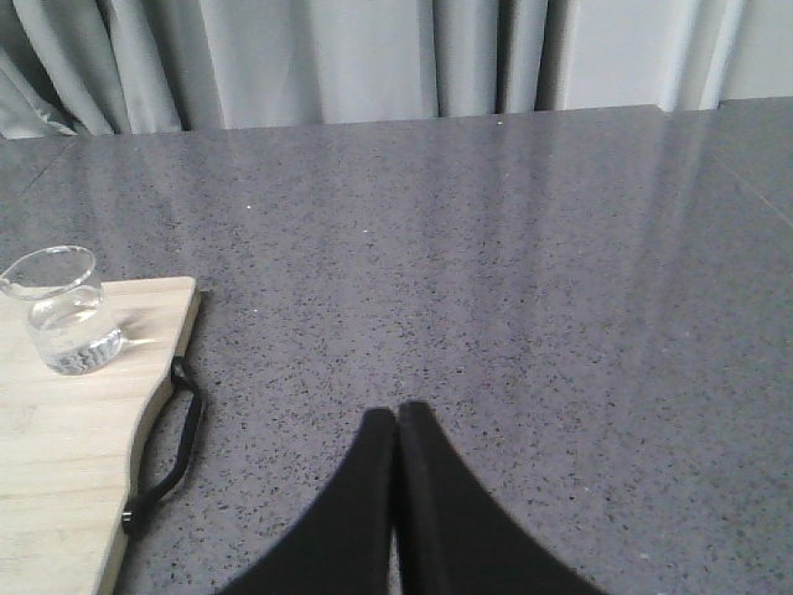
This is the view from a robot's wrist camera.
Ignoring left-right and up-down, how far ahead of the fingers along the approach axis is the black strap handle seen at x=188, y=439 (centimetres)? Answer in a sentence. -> Counting only the direction the gripper points, the black strap handle seen at x=188, y=439 is ahead of the jaw tips by 18 cm.
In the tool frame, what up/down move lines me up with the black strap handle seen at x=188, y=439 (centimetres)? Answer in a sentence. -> In the gripper's frame, the vertical correction needed to align with the black strap handle seen at x=188, y=439 is 12 cm down.
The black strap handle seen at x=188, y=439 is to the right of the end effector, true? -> No
